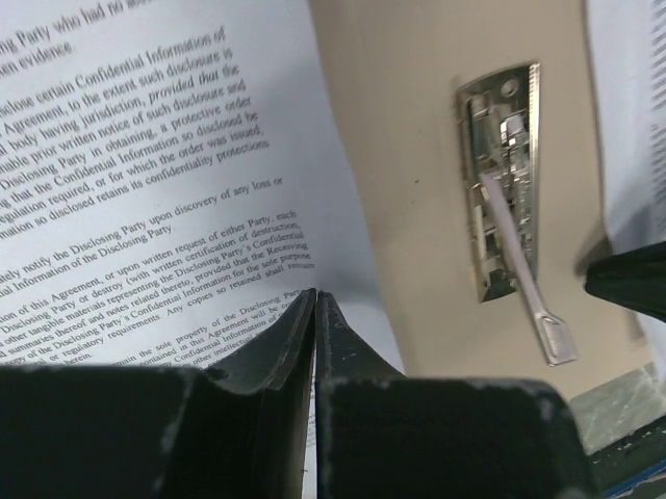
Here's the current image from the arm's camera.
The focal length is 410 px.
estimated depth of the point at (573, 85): 14.4 centimeters
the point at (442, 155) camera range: 14.5 centimeters
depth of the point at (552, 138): 15.3 centimeters
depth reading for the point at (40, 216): 12.2 centimeters
